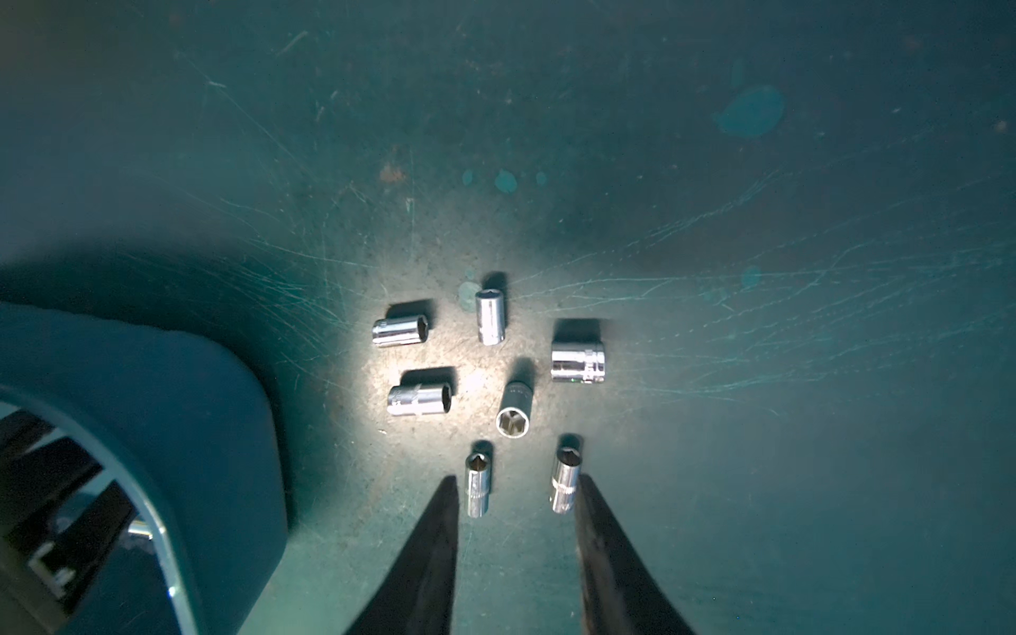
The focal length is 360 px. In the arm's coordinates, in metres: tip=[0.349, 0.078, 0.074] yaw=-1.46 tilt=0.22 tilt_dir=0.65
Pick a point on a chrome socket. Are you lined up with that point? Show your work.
Chrome socket: at (425, 398)
Where the gripper would land: (534, 395)
Error right in the picture ≈ -0.048 m
Error up in the picture ≈ -0.004 m
Picture right, in the arm's axes = (cos(yaw), sin(yaw)) = (cos(-1.46), sin(-1.46)) = (0.111, -0.994)
Picture up, in the arm's axes = (-sin(yaw), cos(yaw)) = (0.994, 0.111)
Move = error right × picture right + error up × picture up = -0.048 × (0.111, -0.994) + (-0.004) × (0.994, 0.111) = (-0.009, 0.047) m
New position = tip + move = (0.349, 0.078) + (-0.009, 0.047) = (0.340, 0.125) m
Length of the move = √((-0.009)² + 0.047²) = 0.048 m
Lined up (within 0.02 m)? 0.048 ≥ 0.02, so no
